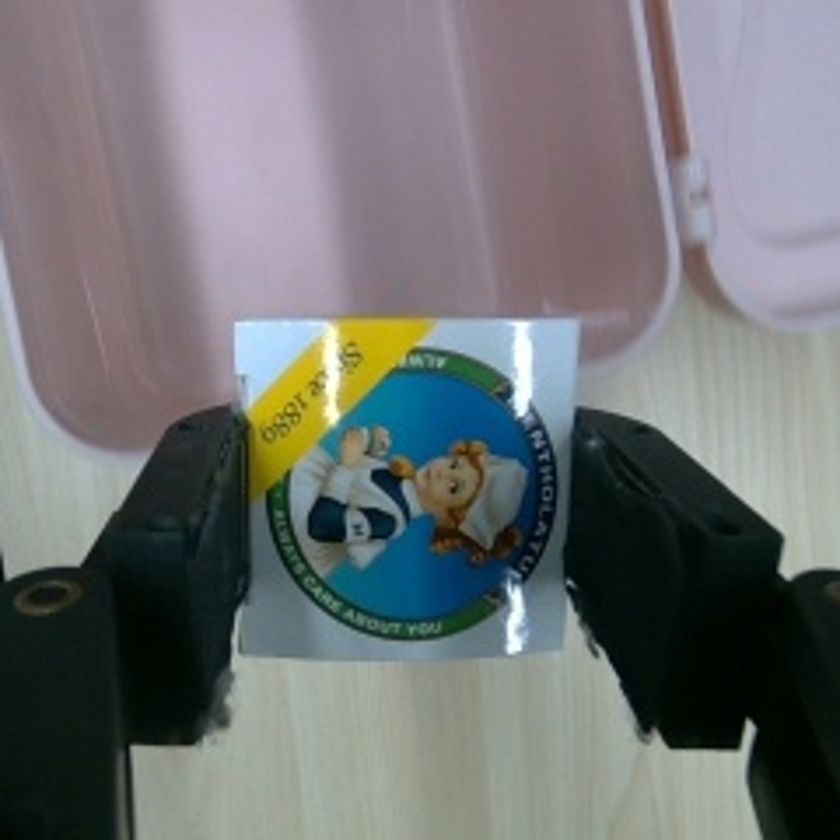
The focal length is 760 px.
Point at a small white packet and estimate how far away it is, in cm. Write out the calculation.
Location: (407, 411)
Endpoints: (406, 320), (406, 659)
Size in the image = 659 - 320 = 339 px
Real size ~ 4.6 cm
Depth = focal length * real size / size in the image = 760 * 4.6 / 339 = 10.3 cm
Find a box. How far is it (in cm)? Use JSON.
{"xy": [260, 159], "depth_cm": 29.0}
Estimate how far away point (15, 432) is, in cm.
29.6
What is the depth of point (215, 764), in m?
0.32
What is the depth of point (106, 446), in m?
0.18
